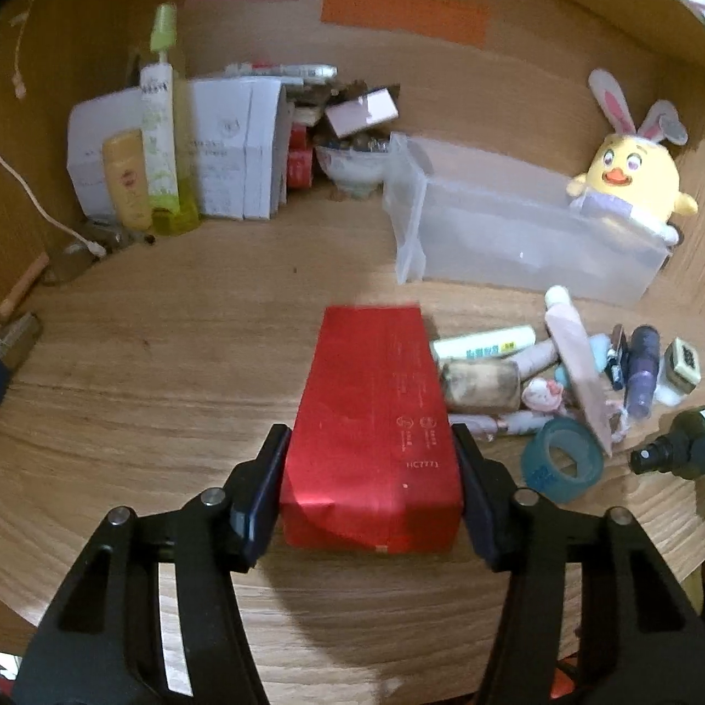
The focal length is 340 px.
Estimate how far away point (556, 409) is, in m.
0.15
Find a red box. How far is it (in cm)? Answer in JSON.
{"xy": [371, 471], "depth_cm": 9.3}
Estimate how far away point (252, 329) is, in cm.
18.6
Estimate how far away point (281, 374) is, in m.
0.17
